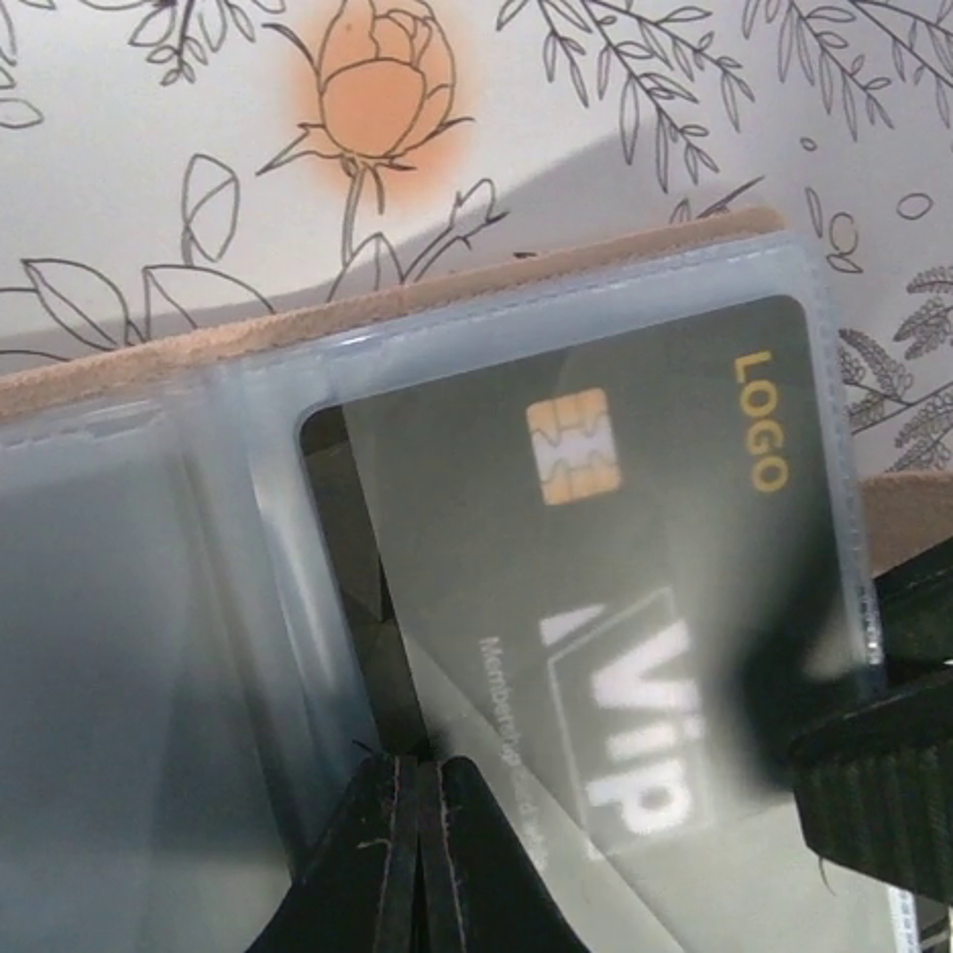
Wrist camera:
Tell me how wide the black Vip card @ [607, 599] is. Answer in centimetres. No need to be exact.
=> Around 5 cm, I'd say.
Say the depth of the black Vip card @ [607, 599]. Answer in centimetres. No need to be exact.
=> The black Vip card @ [607, 599] sits about 10 cm away.
